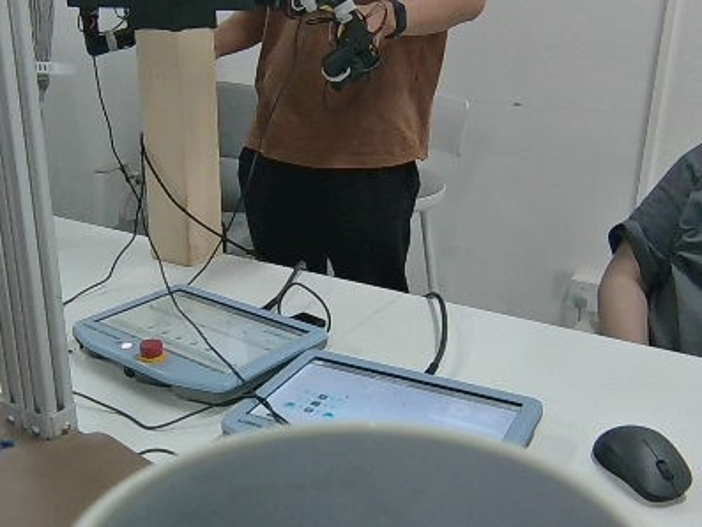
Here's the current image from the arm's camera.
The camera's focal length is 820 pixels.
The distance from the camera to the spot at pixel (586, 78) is 2.3 m.
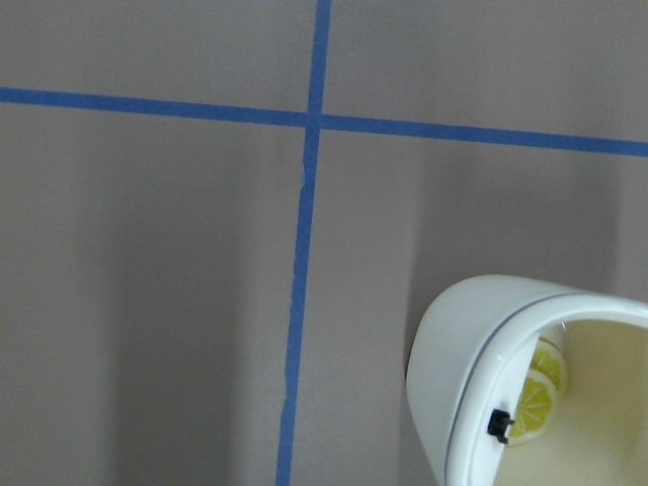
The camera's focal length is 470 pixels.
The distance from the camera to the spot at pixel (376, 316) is 0.3 m.
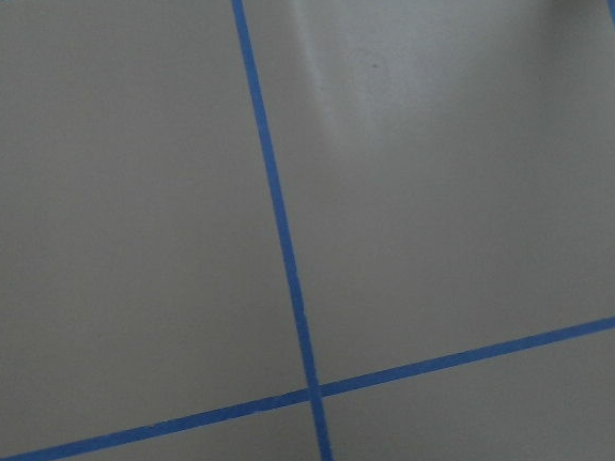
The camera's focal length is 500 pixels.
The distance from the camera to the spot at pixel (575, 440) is 0.4 m.
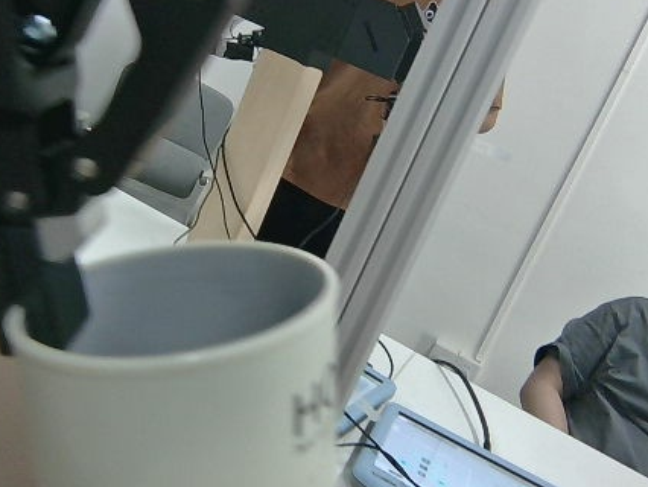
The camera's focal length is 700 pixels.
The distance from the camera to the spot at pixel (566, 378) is 1.5 m.
